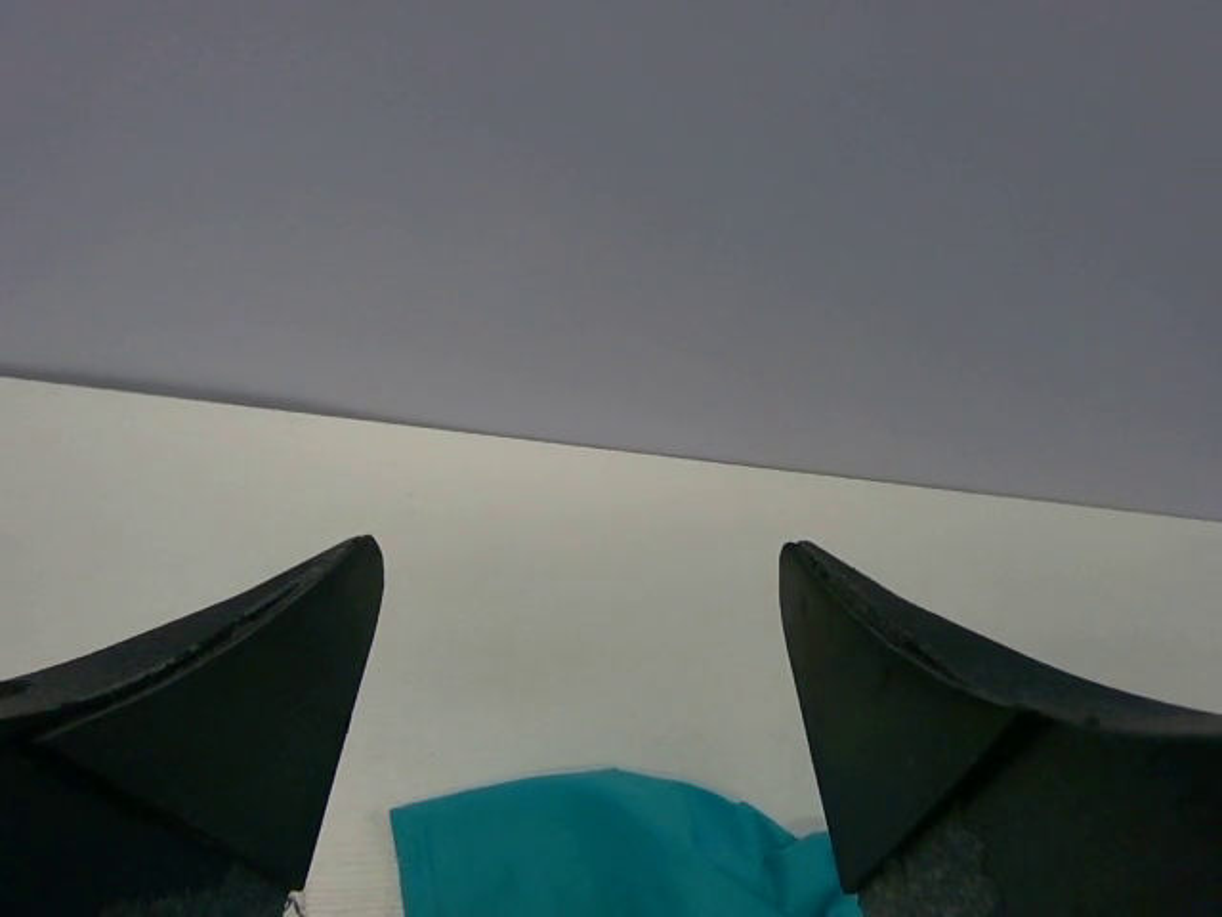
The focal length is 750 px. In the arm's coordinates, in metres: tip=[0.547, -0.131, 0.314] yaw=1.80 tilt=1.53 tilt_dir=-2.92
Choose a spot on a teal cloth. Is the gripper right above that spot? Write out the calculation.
Teal cloth: pixel (596, 841)
Spot straight below the gripper: (463, 836)
Error right in the image ~ 0.066 m
Error up in the image ~ -0.001 m
Image right, in the arm's axes = (cos(yaw), sin(yaw)) = (cos(1.80), sin(1.80)) = (-0.227, 0.974)
Image up, in the arm's axes = (-sin(yaw), cos(yaw)) = (-0.974, -0.227)
Move = error right * image right + error up * image up = 0.066 * (-0.227, 0.974) + (-0.001) * (-0.974, -0.227) = (-0.014, 0.065) m
New position = tip + move = (0.547, -0.131) + (-0.014, 0.065) = (0.533, -0.066) m
Length of the move = sqrt((-0.014)**2 + 0.065**2) = 0.066 m
Lined up (within 0.02 m)? 0.066 >= 0.02, so no
